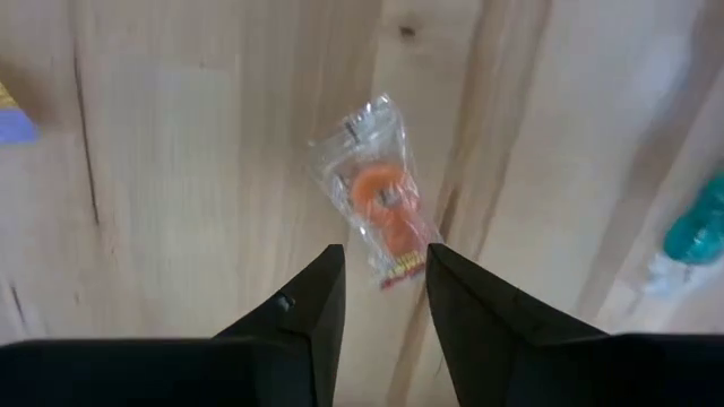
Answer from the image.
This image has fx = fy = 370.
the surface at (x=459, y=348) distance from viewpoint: 8.3 cm
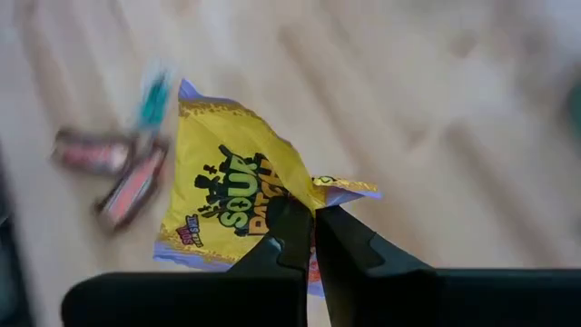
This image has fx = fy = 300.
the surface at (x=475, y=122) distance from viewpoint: 22.3 cm
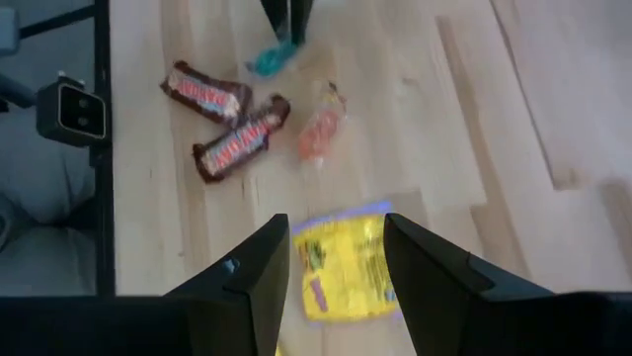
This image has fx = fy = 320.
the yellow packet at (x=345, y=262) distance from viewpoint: 23.4 cm
